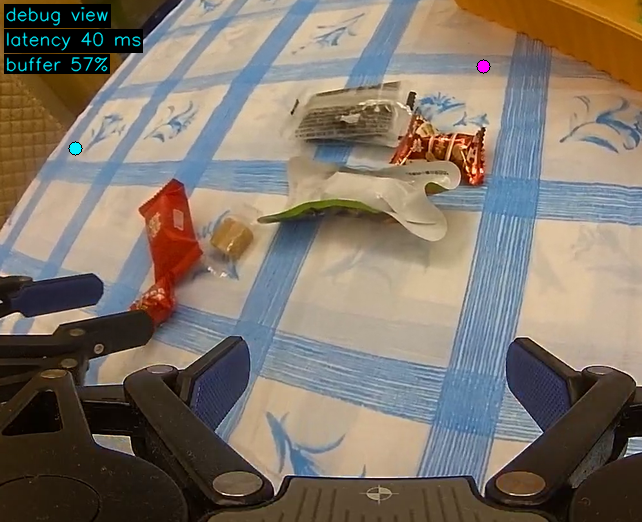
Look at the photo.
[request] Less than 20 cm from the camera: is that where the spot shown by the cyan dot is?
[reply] No
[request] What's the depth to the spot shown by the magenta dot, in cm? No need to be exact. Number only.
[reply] 30
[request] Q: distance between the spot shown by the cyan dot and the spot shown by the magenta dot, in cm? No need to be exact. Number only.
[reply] 43
